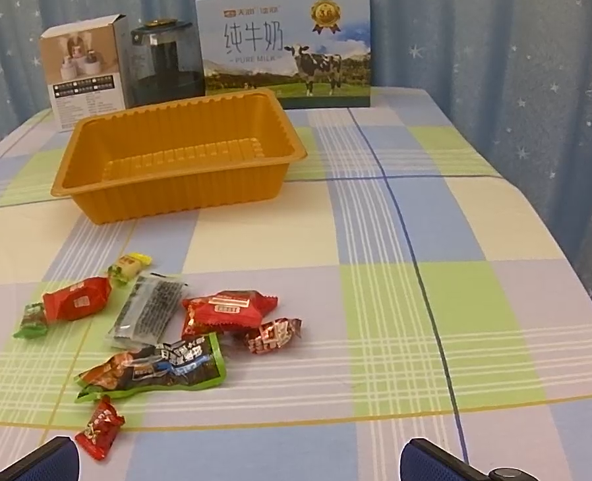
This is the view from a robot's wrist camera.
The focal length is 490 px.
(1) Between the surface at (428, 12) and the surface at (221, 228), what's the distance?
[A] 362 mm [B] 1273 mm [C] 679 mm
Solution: [C] 679 mm
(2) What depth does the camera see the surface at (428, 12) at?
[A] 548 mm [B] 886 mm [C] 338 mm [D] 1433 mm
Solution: [B] 886 mm
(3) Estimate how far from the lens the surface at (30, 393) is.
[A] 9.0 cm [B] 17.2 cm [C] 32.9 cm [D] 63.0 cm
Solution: [C] 32.9 cm
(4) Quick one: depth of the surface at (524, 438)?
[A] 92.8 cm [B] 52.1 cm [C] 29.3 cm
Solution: [C] 29.3 cm
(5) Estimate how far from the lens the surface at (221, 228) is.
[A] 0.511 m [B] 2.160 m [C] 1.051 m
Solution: [A] 0.511 m
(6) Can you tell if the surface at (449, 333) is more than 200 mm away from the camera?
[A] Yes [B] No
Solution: [A] Yes
